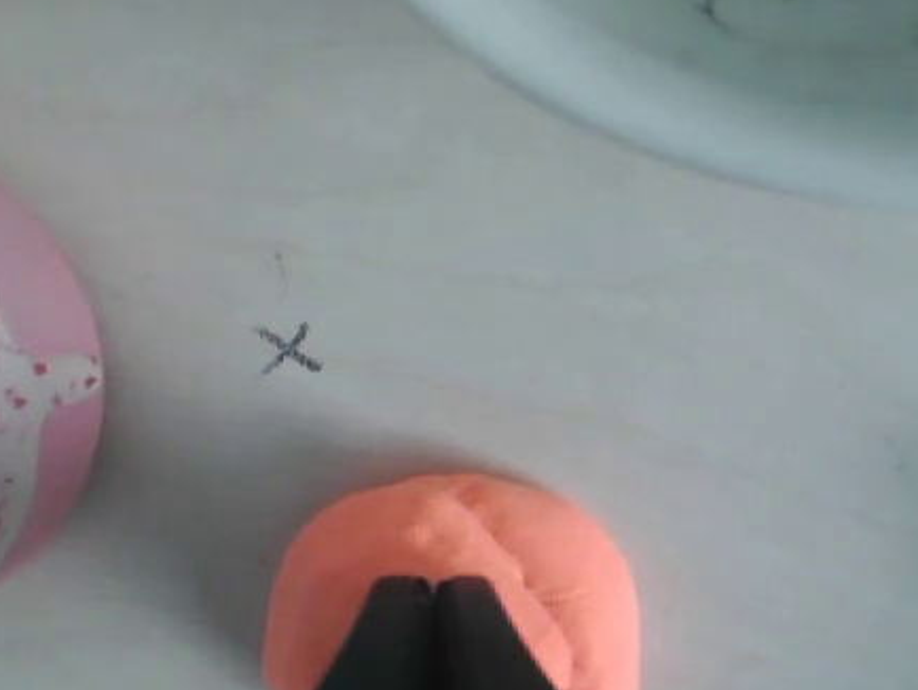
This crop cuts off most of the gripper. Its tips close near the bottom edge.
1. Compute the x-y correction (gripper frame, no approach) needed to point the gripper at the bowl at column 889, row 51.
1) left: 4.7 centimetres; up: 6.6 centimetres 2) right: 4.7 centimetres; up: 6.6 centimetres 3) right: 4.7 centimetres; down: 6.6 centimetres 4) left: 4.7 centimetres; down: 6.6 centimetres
2) right: 4.7 centimetres; up: 6.6 centimetres
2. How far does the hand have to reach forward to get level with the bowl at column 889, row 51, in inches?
0.5 inches
